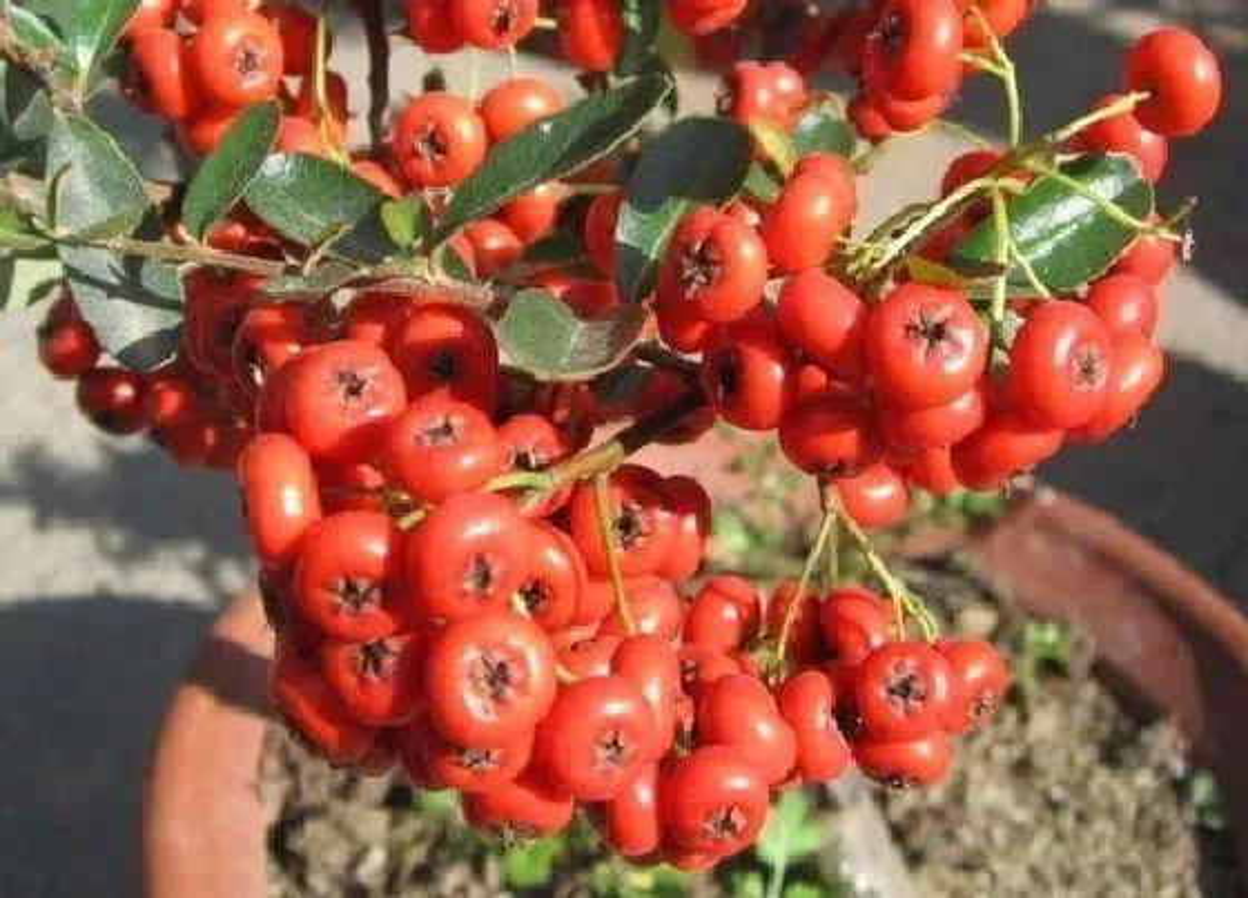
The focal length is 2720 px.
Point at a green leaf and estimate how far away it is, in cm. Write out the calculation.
Pixel: (553, 148)
Edges: (435, 235), (669, 79)
Apparent size = sqrt((669 - 435)^2 + (235 - 79)^2) = 281 px
Real size: about 1.8 cm
Distance = focal length * real size / apparent size = 2720 * 1.8 / 281 = 17.4 cm
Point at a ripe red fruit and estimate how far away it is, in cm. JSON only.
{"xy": [489, 678], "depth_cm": 15.9}
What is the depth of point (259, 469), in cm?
16.4
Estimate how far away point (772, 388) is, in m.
0.17
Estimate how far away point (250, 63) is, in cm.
19.4
